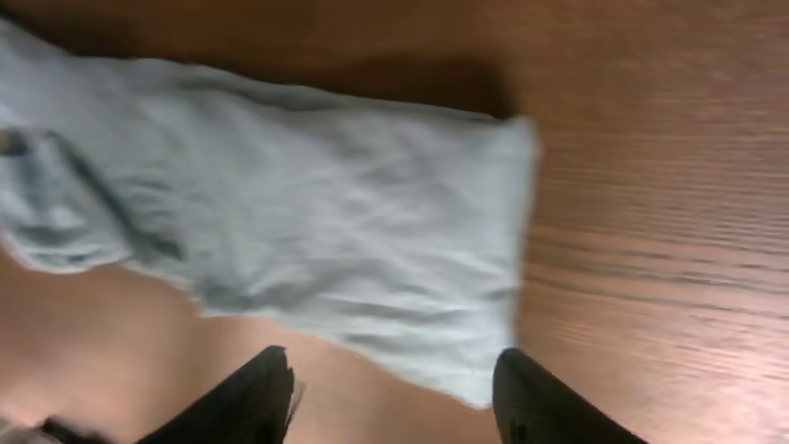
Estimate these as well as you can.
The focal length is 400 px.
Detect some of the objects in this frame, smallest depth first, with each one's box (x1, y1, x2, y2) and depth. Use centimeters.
1. gray cloth: [0, 23, 536, 406], 20.0 cm
2. gray cloth: [0, 128, 131, 274], 31.0 cm

